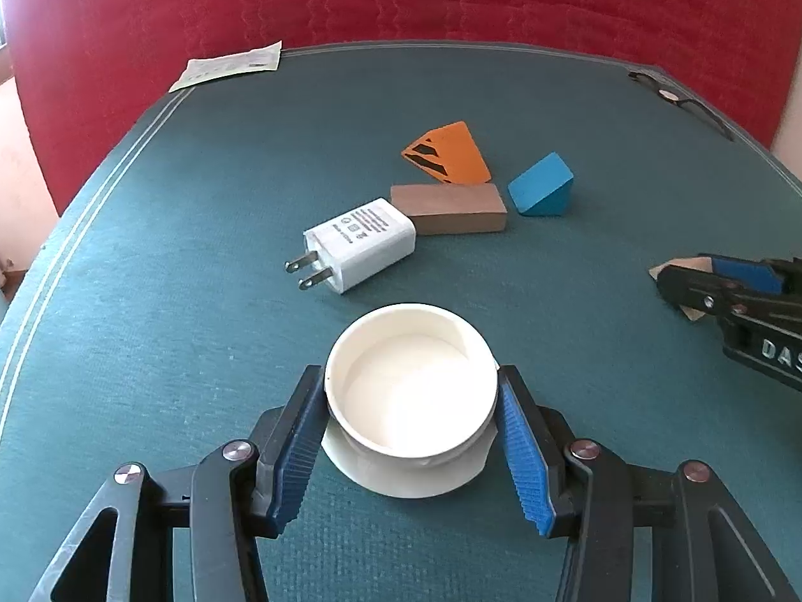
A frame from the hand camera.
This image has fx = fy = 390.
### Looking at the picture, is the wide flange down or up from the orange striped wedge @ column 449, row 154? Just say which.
Down.

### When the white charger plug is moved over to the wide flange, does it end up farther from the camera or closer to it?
Closer.

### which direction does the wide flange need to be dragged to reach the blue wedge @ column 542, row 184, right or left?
Right.

